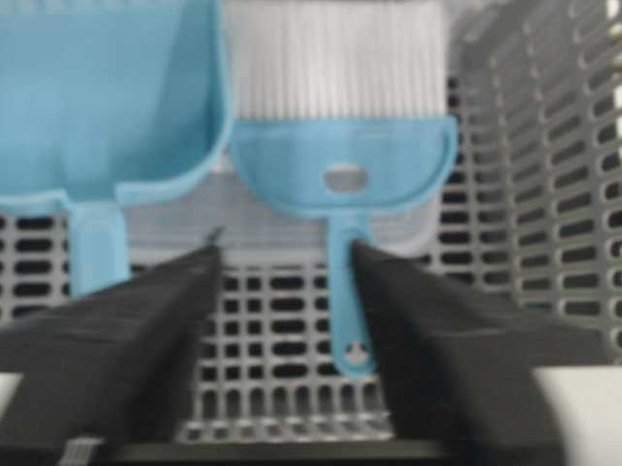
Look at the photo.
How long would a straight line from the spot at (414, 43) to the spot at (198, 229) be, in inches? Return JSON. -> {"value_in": 6.5}
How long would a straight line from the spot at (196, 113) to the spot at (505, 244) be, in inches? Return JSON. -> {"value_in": 8.7}
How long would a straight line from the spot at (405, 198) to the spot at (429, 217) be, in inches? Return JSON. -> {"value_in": 0.7}
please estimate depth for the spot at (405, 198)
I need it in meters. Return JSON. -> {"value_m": 0.333}
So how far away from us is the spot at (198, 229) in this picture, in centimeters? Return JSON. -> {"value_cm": 33.1}
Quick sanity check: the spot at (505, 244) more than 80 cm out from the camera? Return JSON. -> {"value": false}
